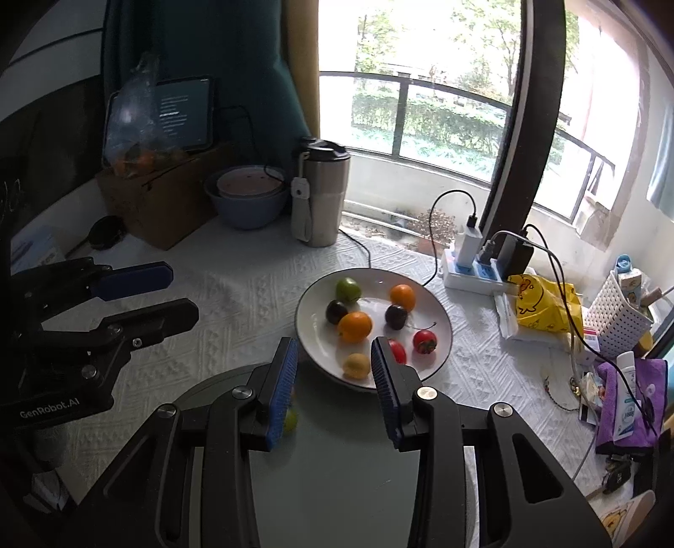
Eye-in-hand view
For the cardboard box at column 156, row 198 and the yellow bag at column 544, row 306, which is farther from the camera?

The cardboard box

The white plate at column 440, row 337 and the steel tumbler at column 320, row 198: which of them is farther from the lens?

The steel tumbler

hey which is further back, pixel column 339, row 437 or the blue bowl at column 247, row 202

The blue bowl at column 247, row 202

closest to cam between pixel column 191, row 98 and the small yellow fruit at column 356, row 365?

The small yellow fruit at column 356, row 365

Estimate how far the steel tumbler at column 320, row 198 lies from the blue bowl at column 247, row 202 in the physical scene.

Around 4.8 inches

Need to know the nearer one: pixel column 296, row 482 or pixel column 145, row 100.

Pixel column 296, row 482

